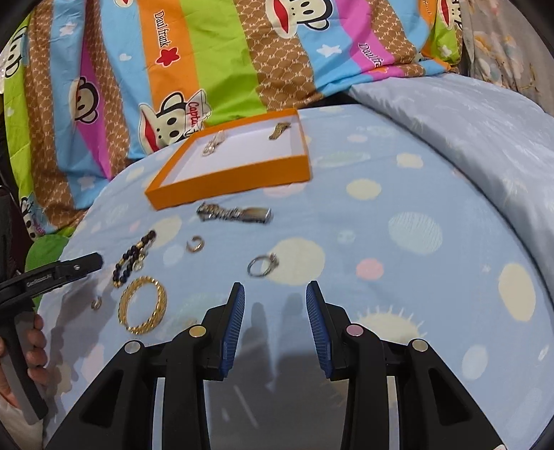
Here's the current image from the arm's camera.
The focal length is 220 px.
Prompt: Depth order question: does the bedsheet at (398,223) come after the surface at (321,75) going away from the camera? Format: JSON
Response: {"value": false}

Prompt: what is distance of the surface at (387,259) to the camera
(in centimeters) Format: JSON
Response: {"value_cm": 14.7}

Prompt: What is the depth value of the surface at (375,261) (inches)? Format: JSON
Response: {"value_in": 5.8}

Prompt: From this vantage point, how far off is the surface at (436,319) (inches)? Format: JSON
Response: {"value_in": 4.1}

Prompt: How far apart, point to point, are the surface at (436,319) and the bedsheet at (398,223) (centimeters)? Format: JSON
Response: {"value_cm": 8.7}

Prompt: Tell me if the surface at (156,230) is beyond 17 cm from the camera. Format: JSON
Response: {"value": true}

